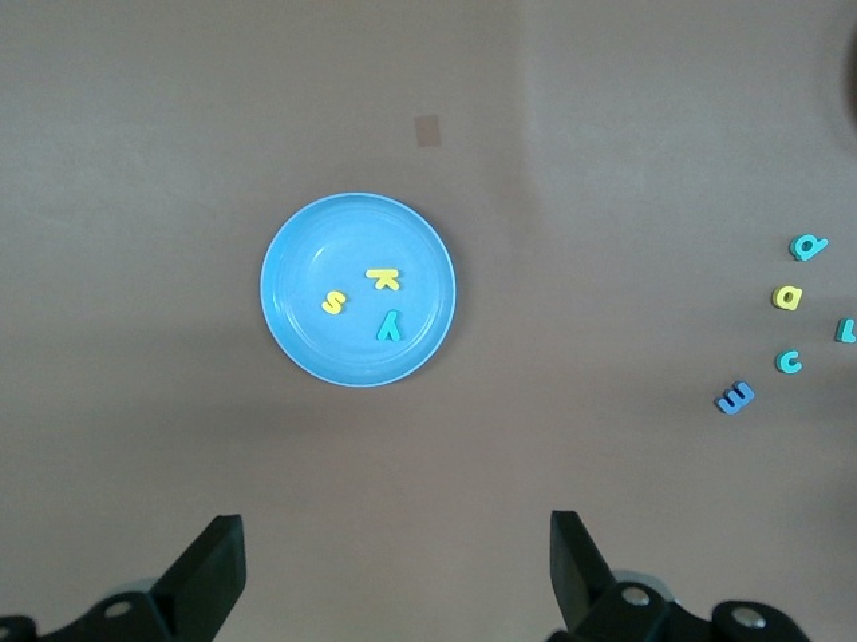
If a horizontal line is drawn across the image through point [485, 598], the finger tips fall above it.
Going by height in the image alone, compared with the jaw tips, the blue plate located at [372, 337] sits higher.
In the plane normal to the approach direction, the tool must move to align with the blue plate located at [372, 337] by 5.4cm left and 1.6cm up.
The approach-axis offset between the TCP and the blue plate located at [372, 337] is 39.3cm.
